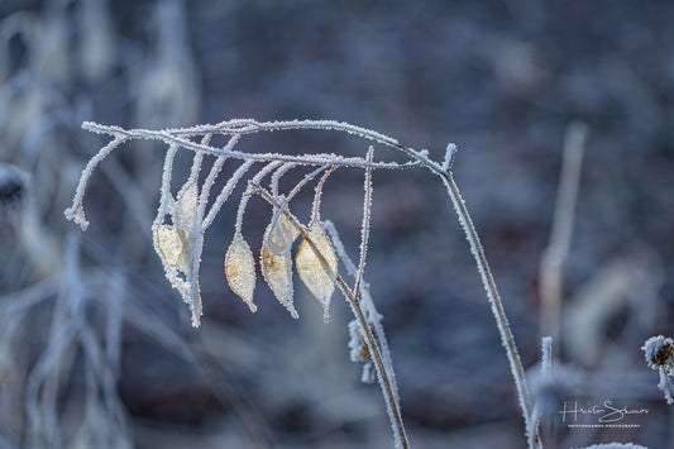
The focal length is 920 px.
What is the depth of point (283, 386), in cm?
45.5
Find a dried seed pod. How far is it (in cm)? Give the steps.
Position in the image: (318, 264)
Opposite edges: (312, 219), (325, 318)
Size in pixels = √((325 - 312)² + (318 - 219)²) = 100 px
True size ≈ 2.0 cm
Depth = focal length × true size / size in pixels = 920 × 2.0 / 100 = 18.4 cm
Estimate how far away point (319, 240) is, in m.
0.184
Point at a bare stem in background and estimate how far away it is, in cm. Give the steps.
Position in the image: (560, 233)
Opposite edges: (545, 334), (578, 122)
Size in pixels = √((578 - 545)² + (334 - 122)²) = 215 px
True size ≈ 7.4 cm
Depth = focal length × true size / size in pixels = 920 × 7.4 / 215 = 31.7 cm
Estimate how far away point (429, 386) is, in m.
0.453
